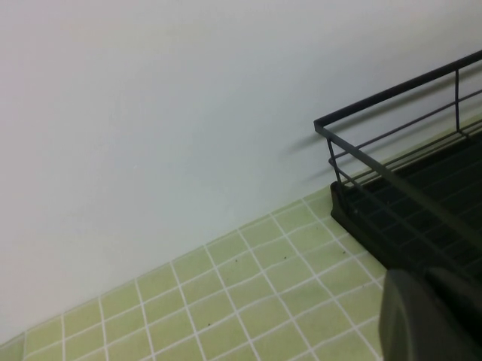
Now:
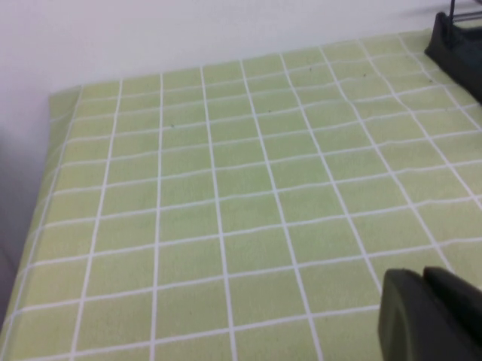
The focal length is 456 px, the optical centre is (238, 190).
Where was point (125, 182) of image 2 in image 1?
out of view
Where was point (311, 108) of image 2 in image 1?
[246, 312]
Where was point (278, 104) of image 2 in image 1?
[215, 313]
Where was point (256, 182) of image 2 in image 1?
out of view
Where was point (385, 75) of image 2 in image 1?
[303, 252]
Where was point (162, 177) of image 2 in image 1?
out of view
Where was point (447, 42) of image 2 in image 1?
[347, 210]
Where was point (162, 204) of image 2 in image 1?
out of view
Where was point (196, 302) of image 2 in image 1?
out of view
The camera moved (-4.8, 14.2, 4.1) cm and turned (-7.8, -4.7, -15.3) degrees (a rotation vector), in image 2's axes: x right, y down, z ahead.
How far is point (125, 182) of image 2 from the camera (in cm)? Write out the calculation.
Match in image 1: out of view, so can't triangulate
Depth by eye: about 37.6 cm
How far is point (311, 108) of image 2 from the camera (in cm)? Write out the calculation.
Match in image 1: (246, 312)
Lens distortion: small
Without the rotation = (246, 312) rotated by (7.8, 4.7, 15.3) degrees = (259, 251)
Parallax in y = 251 - 108 = 143 px
Pixels from centre = 251 - 190 = 61 px
Depth = (focal length * move down - pixels from centre * move ahead) / parallax = (456 * 14.2 - 61 * 4.1) / 143 = (6475.2 - 250.1) / 143 = 6225.1 / 143 = 43.5 cm
